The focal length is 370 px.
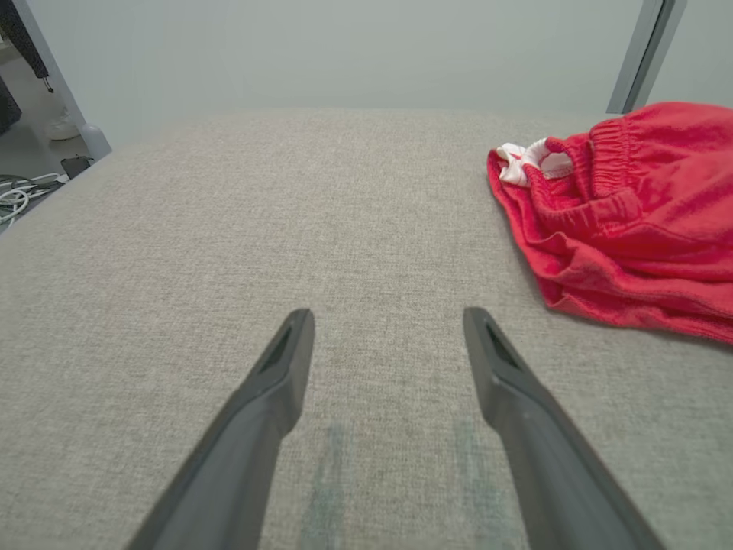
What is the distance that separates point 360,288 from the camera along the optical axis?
18.5 centimetres

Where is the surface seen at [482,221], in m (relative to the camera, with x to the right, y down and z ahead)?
(0.068, -0.031, 0.215)

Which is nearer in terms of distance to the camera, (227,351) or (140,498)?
(140,498)

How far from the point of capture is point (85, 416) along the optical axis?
0.15 m

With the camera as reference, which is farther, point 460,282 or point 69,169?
point 69,169

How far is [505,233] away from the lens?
0.674 feet

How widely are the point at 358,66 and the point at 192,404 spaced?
62.0 cm

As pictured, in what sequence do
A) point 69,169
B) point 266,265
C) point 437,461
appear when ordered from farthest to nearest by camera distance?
1. point 69,169
2. point 266,265
3. point 437,461

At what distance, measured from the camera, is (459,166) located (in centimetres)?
26.7

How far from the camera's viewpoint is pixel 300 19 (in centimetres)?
59.4

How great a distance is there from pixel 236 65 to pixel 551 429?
2.442ft

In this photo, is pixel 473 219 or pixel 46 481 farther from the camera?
pixel 473 219

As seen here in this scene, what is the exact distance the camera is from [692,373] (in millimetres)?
137

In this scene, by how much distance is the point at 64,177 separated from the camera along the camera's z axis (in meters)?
1.03

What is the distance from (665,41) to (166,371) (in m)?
0.79

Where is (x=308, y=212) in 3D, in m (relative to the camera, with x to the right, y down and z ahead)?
(-0.035, -0.038, 0.236)

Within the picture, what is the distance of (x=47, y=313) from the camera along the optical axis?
0.20 metres

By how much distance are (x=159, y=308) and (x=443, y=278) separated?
14.0 centimetres

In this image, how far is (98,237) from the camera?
243mm

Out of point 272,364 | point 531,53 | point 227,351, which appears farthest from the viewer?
point 531,53

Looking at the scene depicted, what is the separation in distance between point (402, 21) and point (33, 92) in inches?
73.62

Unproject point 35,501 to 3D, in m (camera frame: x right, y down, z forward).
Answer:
(-0.118, 0.081, 0.132)

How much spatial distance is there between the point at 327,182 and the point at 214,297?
114 millimetres
